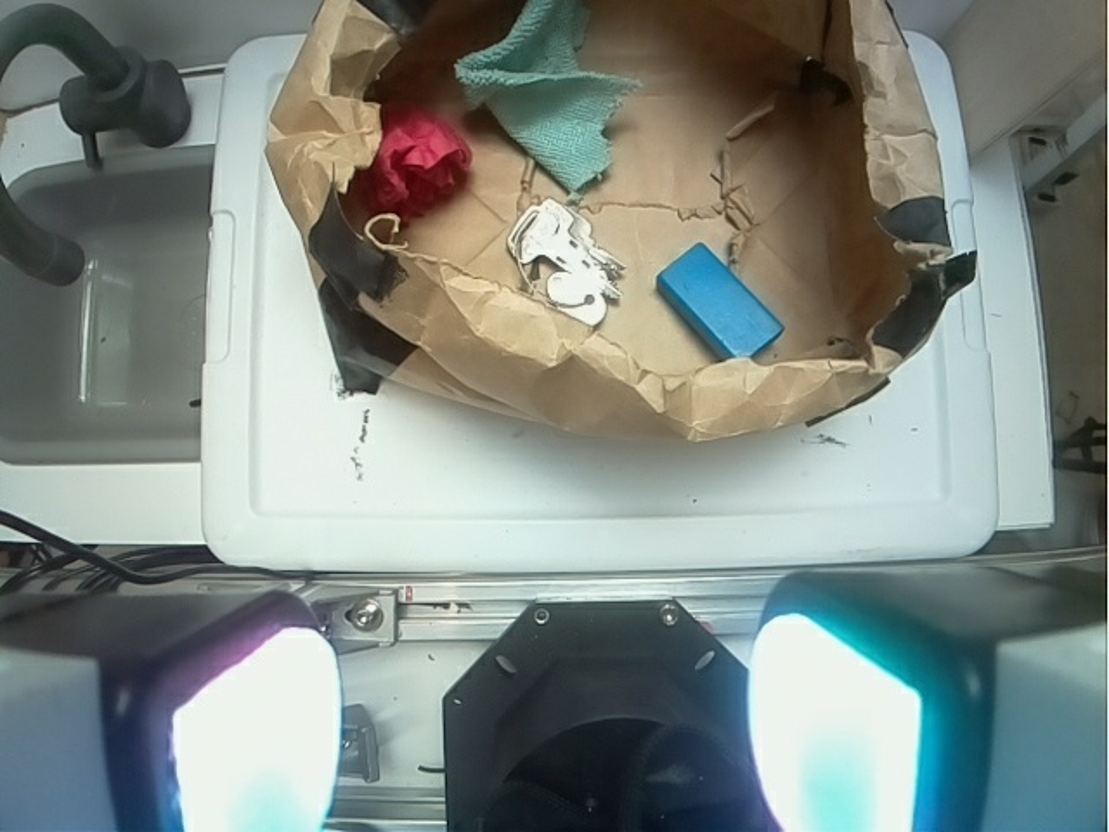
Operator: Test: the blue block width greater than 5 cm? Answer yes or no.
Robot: no
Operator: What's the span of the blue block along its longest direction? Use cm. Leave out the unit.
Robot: 6.0
